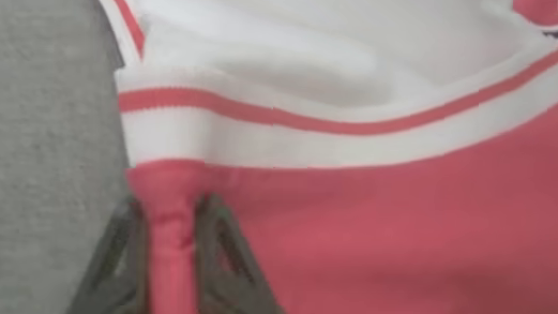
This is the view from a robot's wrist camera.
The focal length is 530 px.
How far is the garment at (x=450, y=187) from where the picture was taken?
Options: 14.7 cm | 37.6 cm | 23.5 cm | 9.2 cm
14.7 cm
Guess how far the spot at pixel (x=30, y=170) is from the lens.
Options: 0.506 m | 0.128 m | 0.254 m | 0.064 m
0.128 m
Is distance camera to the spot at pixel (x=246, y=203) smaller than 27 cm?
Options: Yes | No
Yes
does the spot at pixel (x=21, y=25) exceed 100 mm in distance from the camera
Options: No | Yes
Yes
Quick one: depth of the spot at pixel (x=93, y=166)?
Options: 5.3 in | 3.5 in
5.3 in
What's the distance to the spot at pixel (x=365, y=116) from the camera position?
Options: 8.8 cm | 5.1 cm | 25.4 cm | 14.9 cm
14.9 cm
